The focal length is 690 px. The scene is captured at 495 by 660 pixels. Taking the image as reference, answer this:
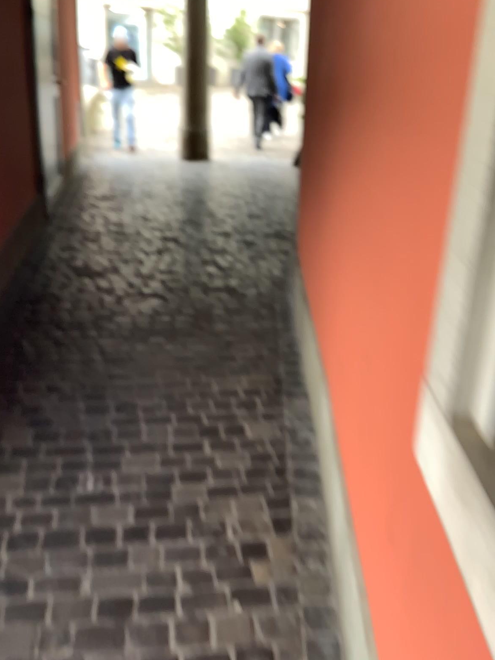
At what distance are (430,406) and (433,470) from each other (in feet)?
0.28

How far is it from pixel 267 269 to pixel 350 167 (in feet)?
7.28

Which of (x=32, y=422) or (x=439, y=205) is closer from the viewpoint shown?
(x=439, y=205)

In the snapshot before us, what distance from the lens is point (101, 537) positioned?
2.00 m

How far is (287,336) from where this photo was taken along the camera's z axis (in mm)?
3452

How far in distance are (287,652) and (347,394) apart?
67 centimetres

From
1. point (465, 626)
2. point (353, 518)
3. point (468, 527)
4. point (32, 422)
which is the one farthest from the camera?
point (32, 422)

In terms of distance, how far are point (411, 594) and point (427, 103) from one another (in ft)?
2.56

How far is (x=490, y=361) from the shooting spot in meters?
0.81

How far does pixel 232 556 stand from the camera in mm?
1950

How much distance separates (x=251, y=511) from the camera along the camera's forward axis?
7.00 ft

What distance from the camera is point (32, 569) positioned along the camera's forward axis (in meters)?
1.87

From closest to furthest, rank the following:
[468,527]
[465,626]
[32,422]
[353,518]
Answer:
[468,527] < [465,626] < [353,518] < [32,422]

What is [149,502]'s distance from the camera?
85.3 inches

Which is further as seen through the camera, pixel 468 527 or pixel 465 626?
pixel 465 626

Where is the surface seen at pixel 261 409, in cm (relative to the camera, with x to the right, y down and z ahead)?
(6, 32, 274)

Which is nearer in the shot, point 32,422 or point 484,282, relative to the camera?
point 484,282

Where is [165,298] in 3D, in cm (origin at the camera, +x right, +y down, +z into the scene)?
(-45, -18, 385)

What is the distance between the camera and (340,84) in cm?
247

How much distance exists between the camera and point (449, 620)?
0.88m

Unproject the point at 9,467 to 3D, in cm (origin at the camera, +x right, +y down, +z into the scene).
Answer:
(-78, 45, 232)

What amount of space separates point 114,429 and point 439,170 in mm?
1838

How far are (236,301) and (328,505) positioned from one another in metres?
1.89
